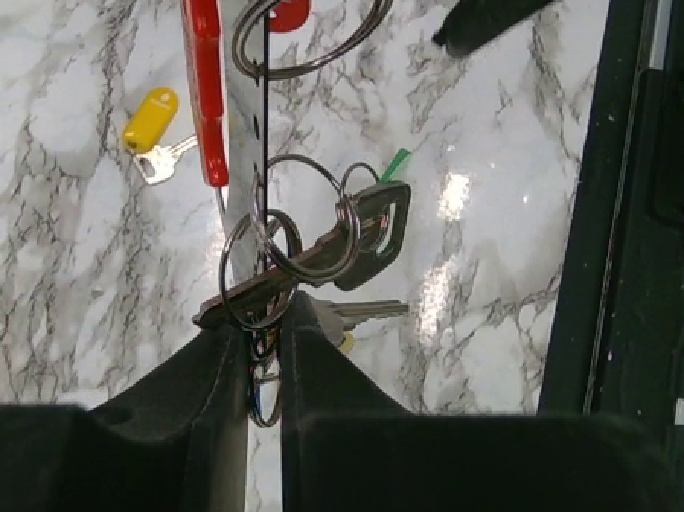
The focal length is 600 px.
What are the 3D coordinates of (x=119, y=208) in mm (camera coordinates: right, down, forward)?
(-138, -30, 359)

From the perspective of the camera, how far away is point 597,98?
42.3cm

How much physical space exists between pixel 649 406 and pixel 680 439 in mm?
25

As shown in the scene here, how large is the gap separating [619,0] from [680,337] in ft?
0.793

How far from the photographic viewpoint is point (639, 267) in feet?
1.323

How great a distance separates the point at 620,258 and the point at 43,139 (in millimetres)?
380

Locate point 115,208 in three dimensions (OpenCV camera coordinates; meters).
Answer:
(-0.141, -0.030, 0.358)

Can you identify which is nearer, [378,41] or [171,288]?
[171,288]

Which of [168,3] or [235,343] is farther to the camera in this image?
[168,3]

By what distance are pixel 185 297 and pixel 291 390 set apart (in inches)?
11.14

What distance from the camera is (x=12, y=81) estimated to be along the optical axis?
363 mm

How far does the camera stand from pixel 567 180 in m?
0.405

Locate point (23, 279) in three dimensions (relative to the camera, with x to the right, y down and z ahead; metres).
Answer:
(-0.190, 0.014, 0.342)

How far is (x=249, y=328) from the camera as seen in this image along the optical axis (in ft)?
0.380

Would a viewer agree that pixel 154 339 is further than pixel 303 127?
No

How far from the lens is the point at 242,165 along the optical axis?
129 millimetres

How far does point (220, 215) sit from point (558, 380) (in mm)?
233

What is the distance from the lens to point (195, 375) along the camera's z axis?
90 millimetres

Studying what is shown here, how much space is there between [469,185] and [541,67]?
104mm

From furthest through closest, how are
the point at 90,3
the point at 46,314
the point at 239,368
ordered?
the point at 90,3
the point at 46,314
the point at 239,368

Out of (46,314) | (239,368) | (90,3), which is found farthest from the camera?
(90,3)

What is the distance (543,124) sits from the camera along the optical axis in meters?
0.411

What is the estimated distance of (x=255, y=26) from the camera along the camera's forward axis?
4.10 inches
